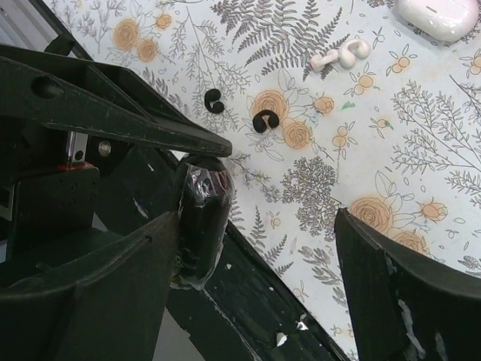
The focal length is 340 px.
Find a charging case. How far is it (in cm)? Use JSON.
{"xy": [432, 4], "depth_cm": 28.1}
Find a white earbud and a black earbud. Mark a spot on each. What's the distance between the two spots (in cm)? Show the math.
White earbud: pixel (357, 46), depth ≈ 31.4 cm
Black earbud: pixel (258, 124), depth ≈ 34.7 cm
Gap in the image plane ≈ 11.4 cm
Depth gap = 34.7 - 31.4 = 3.3 cm
Distance = √(gap in the image plane² + depth gap²) = √(11.4² + 3.3²) = 11.9 cm
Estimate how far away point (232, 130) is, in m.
0.369
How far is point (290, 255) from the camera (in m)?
0.345
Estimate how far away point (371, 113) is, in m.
0.319
